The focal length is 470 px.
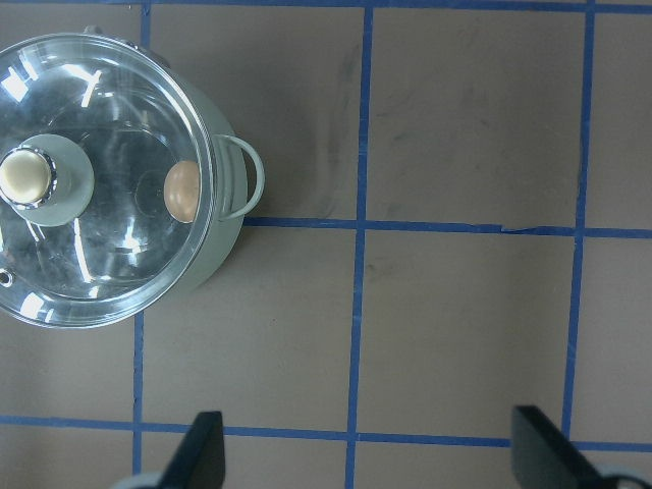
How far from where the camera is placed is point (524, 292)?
514 mm

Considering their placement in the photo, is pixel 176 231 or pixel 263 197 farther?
pixel 263 197

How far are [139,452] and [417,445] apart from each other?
31.6 centimetres

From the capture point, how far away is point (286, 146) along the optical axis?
1.679 ft

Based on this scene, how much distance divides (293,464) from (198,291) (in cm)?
22.2

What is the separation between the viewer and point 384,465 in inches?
20.80

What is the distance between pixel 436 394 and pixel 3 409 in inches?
19.49

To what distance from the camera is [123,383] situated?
1.745 ft

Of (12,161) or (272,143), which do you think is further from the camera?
(272,143)

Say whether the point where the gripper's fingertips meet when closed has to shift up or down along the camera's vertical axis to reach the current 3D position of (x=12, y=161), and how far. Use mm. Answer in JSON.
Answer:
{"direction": "up", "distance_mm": 114}

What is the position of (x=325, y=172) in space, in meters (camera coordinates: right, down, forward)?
(-0.007, -0.075, 0.512)

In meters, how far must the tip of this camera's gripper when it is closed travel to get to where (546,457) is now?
0.059

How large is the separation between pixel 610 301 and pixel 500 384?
0.150 m

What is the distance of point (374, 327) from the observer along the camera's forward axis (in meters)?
0.520

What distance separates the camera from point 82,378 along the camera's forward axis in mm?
533

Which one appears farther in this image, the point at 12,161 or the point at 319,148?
the point at 319,148

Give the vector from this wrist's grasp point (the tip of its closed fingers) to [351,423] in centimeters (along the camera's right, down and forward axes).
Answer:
(1.1, 14.4, 36.7)

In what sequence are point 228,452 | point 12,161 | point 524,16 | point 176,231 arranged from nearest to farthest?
point 12,161
point 176,231
point 524,16
point 228,452

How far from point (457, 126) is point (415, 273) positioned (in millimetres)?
165

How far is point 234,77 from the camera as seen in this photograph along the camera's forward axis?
1.669 ft

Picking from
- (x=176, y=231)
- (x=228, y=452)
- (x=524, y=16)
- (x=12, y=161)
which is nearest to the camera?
(x=12, y=161)

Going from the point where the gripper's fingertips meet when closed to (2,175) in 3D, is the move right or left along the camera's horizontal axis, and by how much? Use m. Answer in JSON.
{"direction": "left", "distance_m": 0.233}

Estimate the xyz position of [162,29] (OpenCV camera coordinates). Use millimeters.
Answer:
(-183, -230, 508)

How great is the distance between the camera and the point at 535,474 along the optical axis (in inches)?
5.03

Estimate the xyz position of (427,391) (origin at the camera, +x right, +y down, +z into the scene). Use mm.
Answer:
(105, 167, 523)

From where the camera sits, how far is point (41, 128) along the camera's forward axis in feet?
1.430

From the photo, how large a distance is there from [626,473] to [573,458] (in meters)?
0.525
